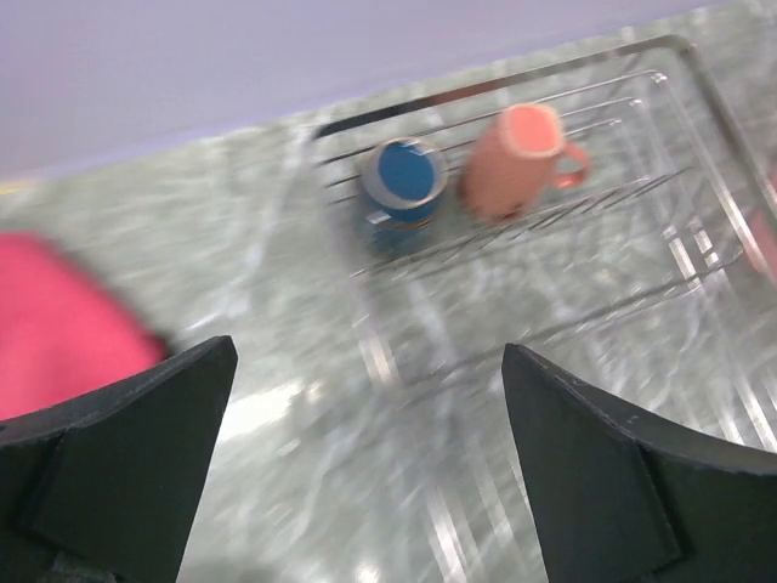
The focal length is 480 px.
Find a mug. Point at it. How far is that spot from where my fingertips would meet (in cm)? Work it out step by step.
Where the fingertips would meet: at (367, 351), depth ~ 14.9 cm
Mug: at (514, 158), depth ~ 31.7 cm
Ahead = object depth - fingertip depth = 31.7 - 14.9 = 16.8 cm
Right of the fingertips ~ 9.1 cm
Down from the fingertips ~ -10.9 cm
Distance = sqrt(ahead**2 + right**2 + down**2) = sqrt(16.8**2 + 9.1**2 + (-10.9)**2) = 22.0 cm
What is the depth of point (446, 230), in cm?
42.2
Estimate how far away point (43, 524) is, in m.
0.068
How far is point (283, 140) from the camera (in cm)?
42.2
